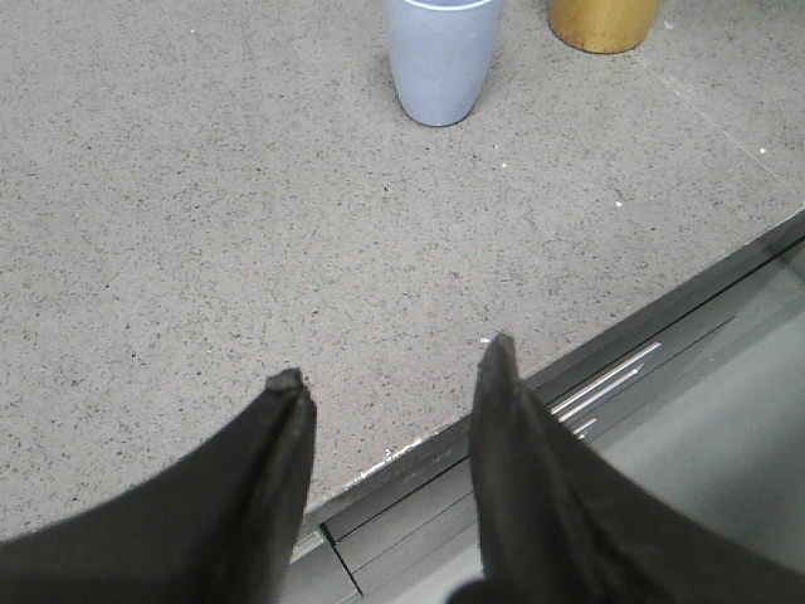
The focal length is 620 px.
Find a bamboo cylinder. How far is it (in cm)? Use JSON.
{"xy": [596, 25], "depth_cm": 46.8}
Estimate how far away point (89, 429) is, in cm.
33.3
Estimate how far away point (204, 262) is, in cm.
38.8
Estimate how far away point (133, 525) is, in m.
0.07
